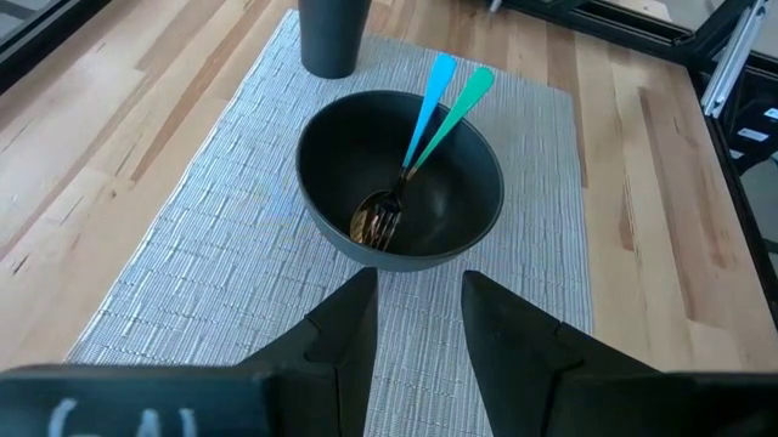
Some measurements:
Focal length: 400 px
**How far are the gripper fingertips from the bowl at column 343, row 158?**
24.1 cm

